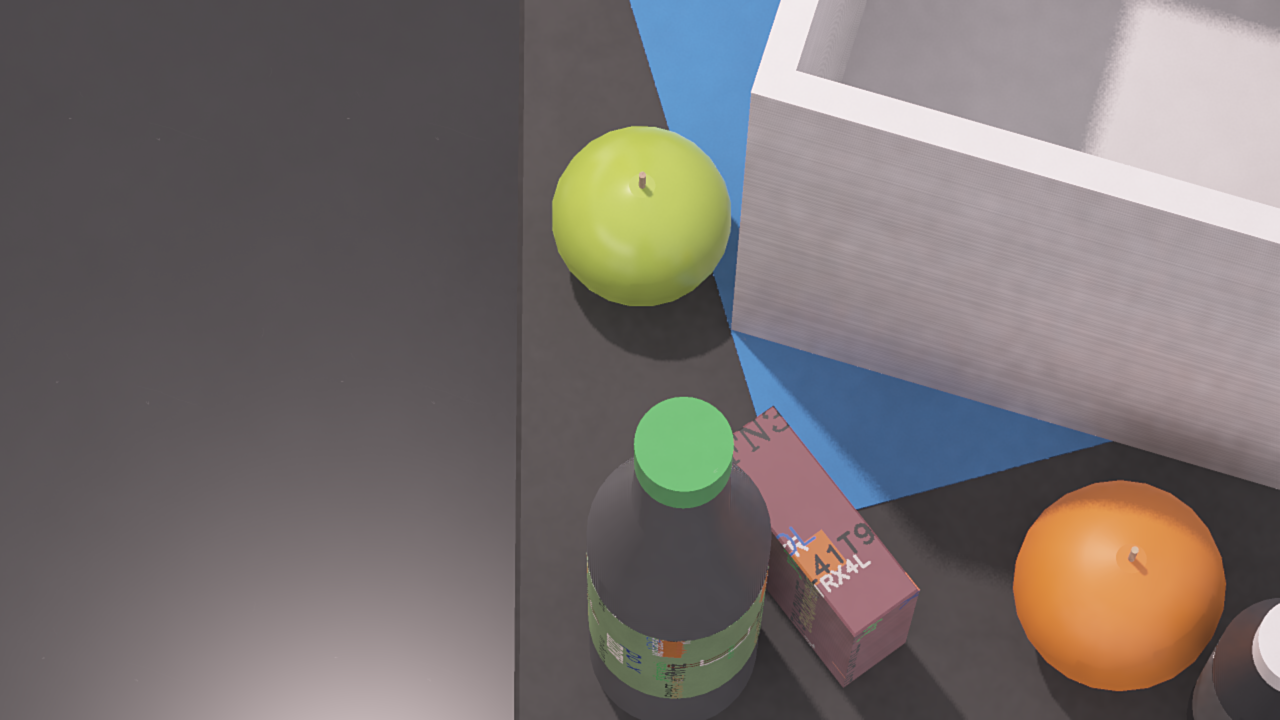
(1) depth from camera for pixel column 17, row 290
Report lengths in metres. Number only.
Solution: 2.26
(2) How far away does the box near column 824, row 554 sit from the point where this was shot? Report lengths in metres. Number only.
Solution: 1.32
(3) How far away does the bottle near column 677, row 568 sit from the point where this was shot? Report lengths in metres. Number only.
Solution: 1.22
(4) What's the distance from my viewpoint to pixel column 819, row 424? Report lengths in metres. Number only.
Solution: 1.41
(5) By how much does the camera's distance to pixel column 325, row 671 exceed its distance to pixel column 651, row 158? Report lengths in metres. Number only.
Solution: 0.80
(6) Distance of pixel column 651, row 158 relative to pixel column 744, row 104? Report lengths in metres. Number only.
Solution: 0.08
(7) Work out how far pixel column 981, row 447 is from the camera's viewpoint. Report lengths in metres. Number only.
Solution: 1.41
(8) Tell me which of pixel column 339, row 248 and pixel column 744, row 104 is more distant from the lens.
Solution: pixel column 339, row 248
